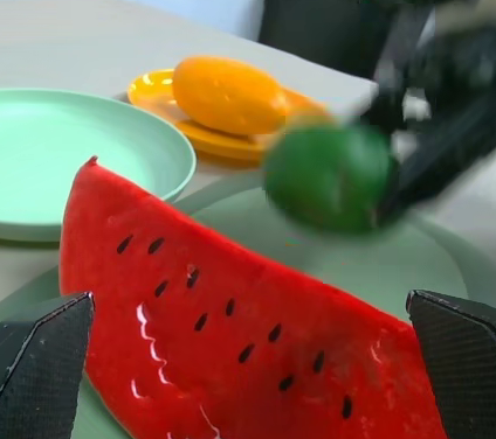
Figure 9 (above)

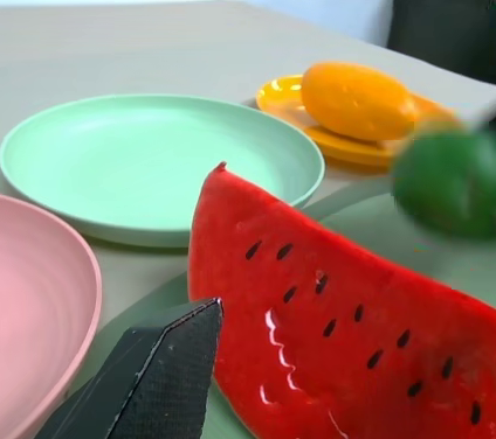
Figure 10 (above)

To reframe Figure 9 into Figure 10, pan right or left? left
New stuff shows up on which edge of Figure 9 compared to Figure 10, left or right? right
